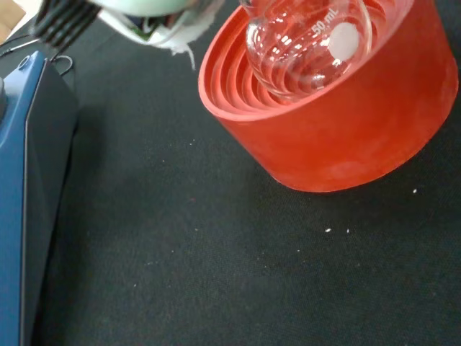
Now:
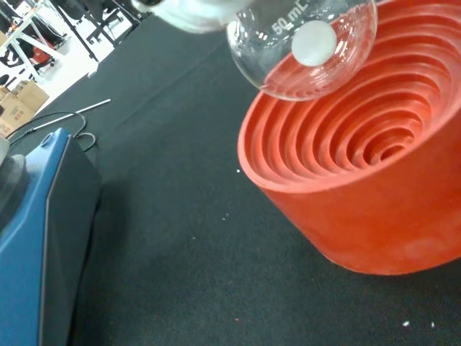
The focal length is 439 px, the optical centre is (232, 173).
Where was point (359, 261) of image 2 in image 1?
[297, 180]
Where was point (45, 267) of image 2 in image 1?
[27, 183]
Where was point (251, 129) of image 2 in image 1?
[212, 63]
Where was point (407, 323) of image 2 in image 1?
[329, 230]
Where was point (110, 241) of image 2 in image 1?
[87, 163]
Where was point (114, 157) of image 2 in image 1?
[91, 82]
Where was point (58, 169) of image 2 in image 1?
[36, 92]
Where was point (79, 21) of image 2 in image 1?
out of view
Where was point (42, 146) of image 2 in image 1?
[19, 69]
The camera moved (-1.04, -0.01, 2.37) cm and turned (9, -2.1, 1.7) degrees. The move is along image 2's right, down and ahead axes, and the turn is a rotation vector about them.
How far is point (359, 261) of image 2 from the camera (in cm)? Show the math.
Same point in image 1: (297, 180)
Lens distortion: small
Without the rotation = (297, 180) rotated by (-9, 2.1, -1.7) degrees = (316, 248)
Disparity in x = 316 - 359 = -43 px
Pixels from centre = 316 - 232 = 84 px
Depth = (focal length · move right - pixels from centre · move ahead) / disparity = (439 · (-1.04) - 84 · 2.37) / (-43) = (-456.56 - 199.08) / (-43) = -655.64 / (-43) = 15.2 cm
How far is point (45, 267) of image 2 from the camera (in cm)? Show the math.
Same point in image 1: (27, 183)
Lens distortion: small
Without the rotation = (27, 183) rotated by (-9, 2.1, -1.7) degrees = (44, 258)
Disparity in y = 258 - 267 = -9 px, too small to triangulate
Depth ≈ 24.8 cm
